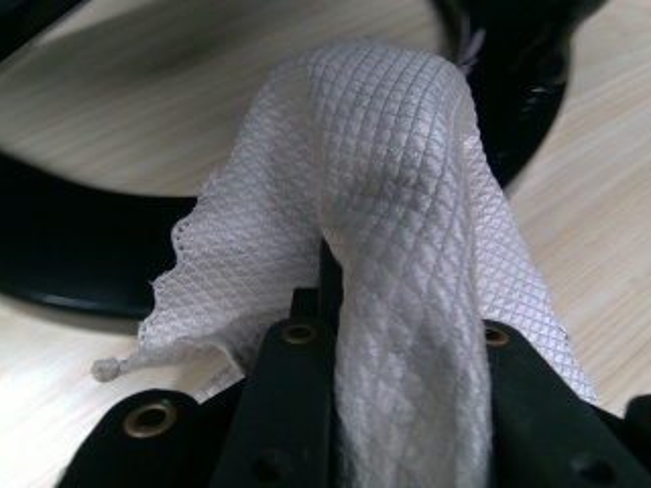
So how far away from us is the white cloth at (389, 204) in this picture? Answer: 0.076 m.
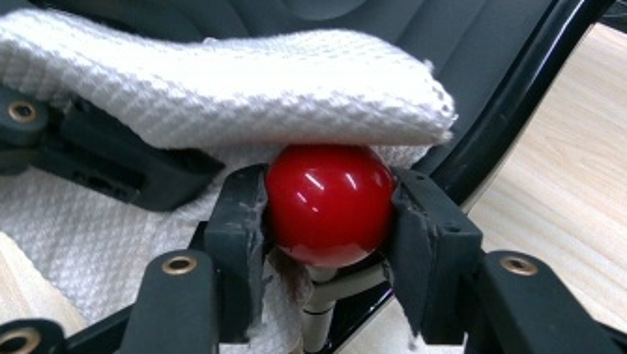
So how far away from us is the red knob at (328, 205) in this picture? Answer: 0.082 m.
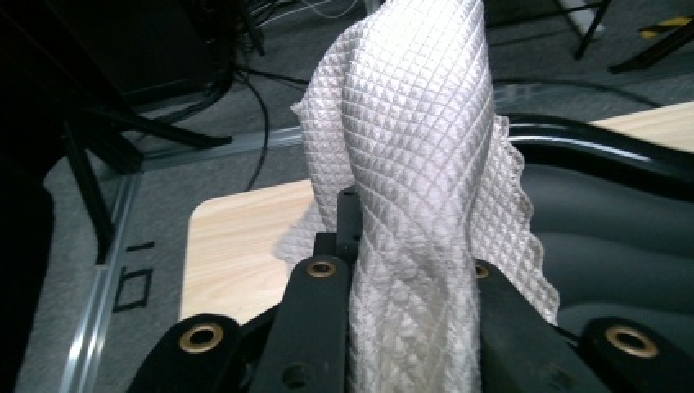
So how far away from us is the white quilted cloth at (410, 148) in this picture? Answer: 0.081 m.
